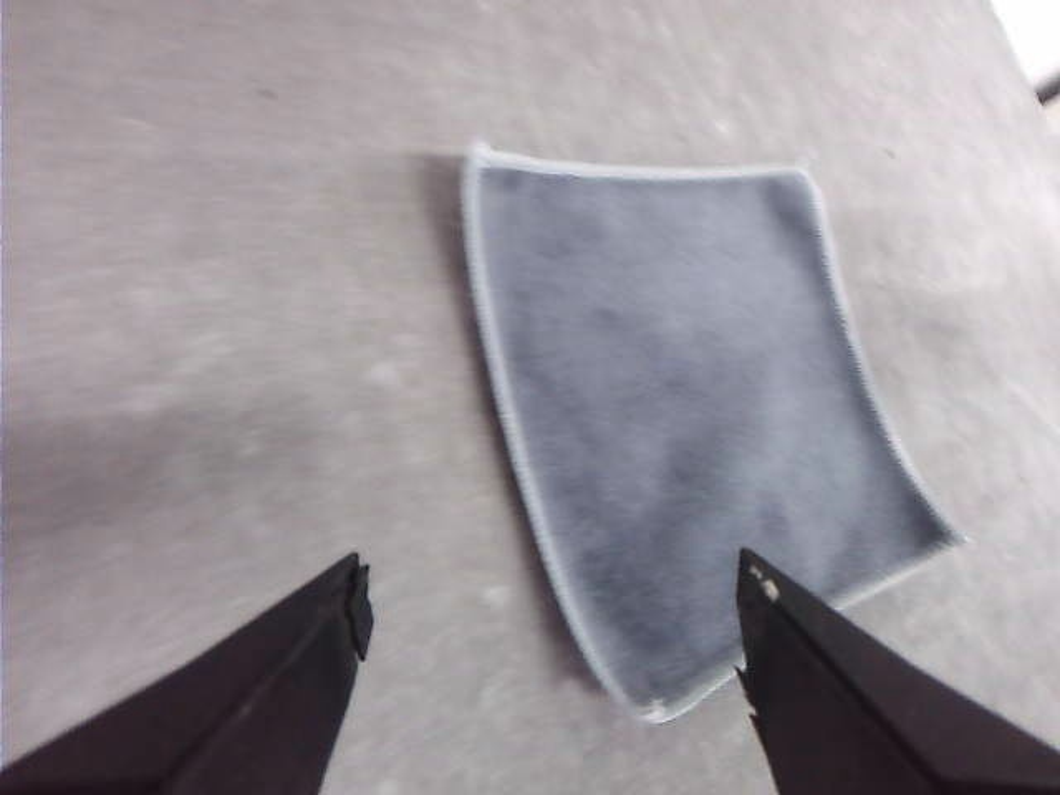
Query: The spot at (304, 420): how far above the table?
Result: Its height is 0.0 centimeters.
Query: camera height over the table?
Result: It's 24.1 centimeters up.
